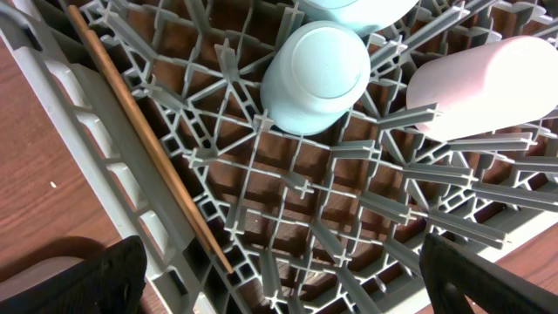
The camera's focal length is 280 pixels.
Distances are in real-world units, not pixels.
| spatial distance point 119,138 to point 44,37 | 8.1 centimetres |
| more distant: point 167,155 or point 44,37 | point 167,155 |
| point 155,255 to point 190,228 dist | 6.6 centimetres |
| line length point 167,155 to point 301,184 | 12.6 centimetres |
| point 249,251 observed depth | 26.1 centimetres |
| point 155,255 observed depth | 17.8 centimetres |
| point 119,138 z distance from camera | 21.4 centimetres |
